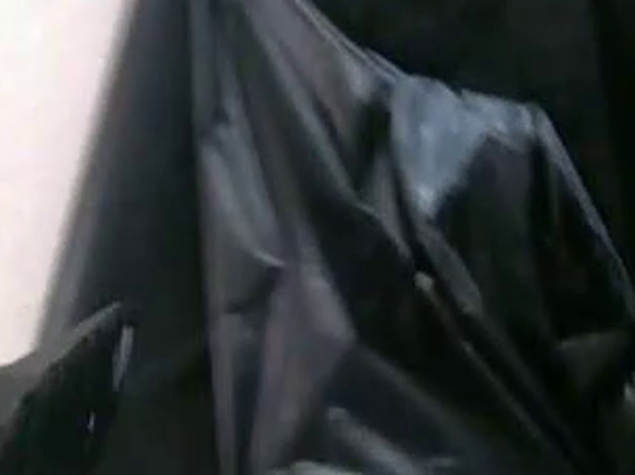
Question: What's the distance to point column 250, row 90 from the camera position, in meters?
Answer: 0.182m

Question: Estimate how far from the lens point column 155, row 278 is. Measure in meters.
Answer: 0.193m

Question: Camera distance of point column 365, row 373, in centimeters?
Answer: 17.4cm

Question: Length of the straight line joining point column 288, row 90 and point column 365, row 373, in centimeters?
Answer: 5.9cm

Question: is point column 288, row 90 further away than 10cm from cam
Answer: Yep

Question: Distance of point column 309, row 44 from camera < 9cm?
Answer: Nope

